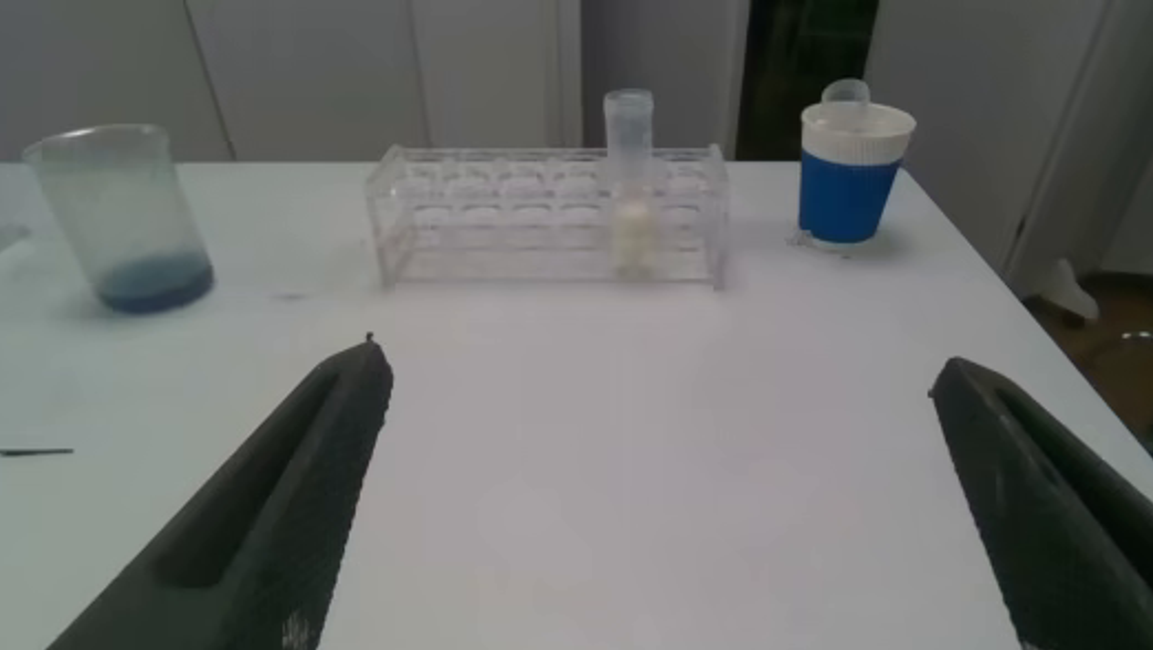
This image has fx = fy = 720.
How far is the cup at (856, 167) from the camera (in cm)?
50.0
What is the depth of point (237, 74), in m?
1.322
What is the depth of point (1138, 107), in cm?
152.7
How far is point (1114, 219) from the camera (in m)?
1.744
